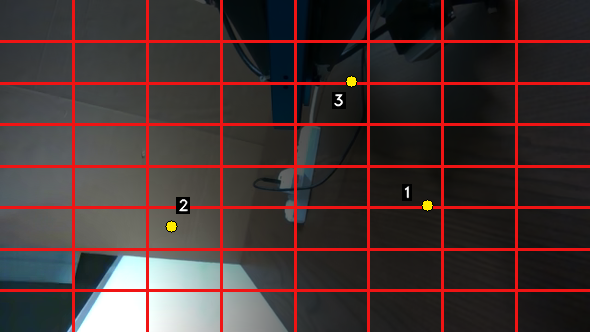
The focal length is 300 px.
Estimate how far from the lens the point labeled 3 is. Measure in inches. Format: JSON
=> {"estimate_in": 21.8}
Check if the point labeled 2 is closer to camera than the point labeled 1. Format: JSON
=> {"estimate": false}
